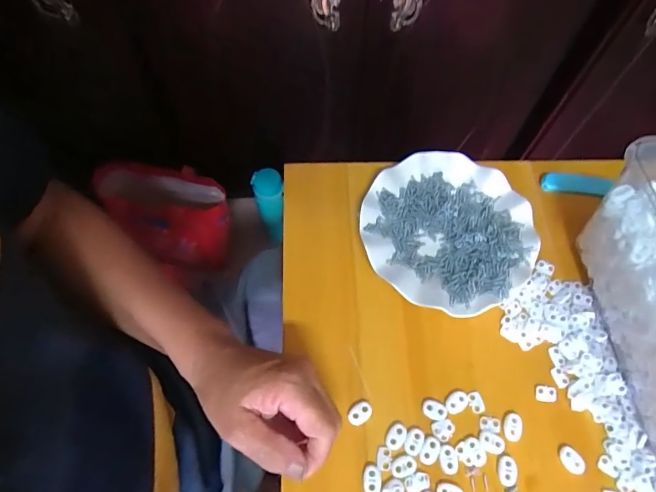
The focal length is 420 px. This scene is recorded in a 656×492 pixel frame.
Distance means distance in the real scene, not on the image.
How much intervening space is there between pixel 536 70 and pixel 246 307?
60.8cm

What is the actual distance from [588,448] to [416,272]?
0.218 metres

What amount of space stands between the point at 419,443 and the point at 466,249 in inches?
7.67

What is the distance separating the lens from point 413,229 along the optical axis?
45.3 cm

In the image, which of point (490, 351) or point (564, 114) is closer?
point (490, 351)

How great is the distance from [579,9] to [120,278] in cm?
67.4

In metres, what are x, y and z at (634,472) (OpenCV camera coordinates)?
(0.266, 0.196, 0.359)

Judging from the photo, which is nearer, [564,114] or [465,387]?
[465,387]

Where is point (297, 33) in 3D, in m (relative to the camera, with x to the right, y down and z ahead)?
(-0.048, -0.342, 0.682)

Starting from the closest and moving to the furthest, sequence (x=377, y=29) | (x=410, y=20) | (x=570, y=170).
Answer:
1. (x=570, y=170)
2. (x=410, y=20)
3. (x=377, y=29)

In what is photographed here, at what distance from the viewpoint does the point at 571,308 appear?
1.385ft

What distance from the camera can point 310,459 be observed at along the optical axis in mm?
309

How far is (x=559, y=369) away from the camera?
0.400 meters

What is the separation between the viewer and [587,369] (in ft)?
1.299

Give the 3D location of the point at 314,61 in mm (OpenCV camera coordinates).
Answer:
(-23, -329, 754)

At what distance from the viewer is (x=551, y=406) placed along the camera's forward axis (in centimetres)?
38.6

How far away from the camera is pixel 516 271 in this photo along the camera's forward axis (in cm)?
42.3

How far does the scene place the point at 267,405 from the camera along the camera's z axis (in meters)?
0.307

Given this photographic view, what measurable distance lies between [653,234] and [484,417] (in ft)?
0.714

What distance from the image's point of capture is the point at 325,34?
697mm

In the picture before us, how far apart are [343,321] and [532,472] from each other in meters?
0.211

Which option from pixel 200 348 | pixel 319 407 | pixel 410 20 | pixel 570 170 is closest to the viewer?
pixel 319 407

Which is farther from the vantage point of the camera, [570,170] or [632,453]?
[570,170]
